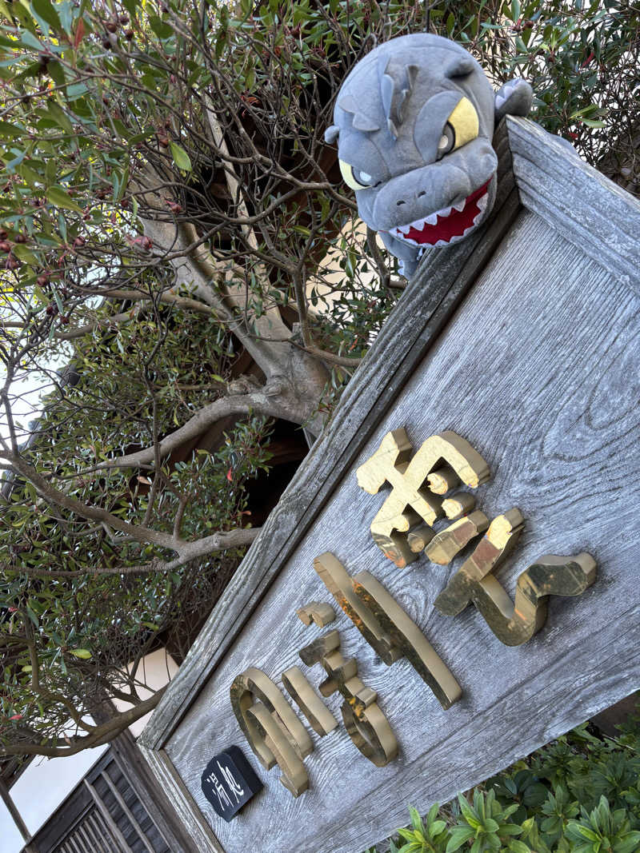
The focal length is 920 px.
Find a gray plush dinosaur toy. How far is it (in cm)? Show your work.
Pixel: (422, 141)
Opposite edges: (411, 274), (426, 33)
Span in pixels = √((426 - 411)² + (274 - 33)²) = 241 px
Real span ≈ 17.7 cm
Depth = focal length × real span / span in pixels = 920 × 17.7 / 241 = 67.6 cm
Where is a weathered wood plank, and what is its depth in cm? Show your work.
Pixel: (340, 440)
Opposite edges: (148, 747), (506, 141)
Span in pixels = √((506 - 148)² + (747 - 141)²) = 704 px
Real span ≈ 69.2 cm
Depth = focal length × real span / span in pixels = 920 × 69.2 / 704 = 90.4 cm
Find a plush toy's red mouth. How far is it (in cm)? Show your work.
Pixel: (446, 221)
Opposite edges: (398, 239), (487, 200)
Span in pixels = √((487 - 398)² + (239 - 200)²) = 97 px
Real span ≈ 7.5 cm
Depth = focal length × real span / span in pixels = 920 × 7.5 / 97 = 71.1 cm
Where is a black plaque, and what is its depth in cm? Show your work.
Pixel: (230, 782)
Opposite edges: (227, 822), (232, 747)
Span in pixels = √((232 - 227)² + (822 - 747)²) = 75 px
Real span ≈ 9.0 cm
Depth = focal length × real span / span in pixels = 920 × 9.0 / 75 = 110.4 cm
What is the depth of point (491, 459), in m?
0.795
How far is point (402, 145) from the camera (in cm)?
67.1
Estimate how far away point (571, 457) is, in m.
0.752
